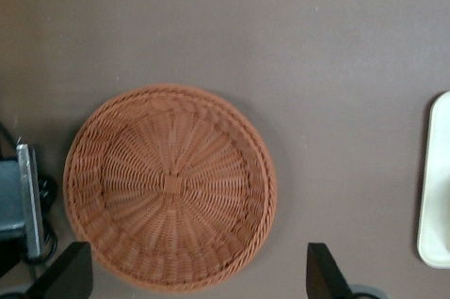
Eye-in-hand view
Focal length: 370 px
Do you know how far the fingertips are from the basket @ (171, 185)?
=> 37.8 cm.
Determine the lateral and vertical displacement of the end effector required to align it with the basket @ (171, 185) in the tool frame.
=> 7.0 cm to the left / 9.1 cm down.
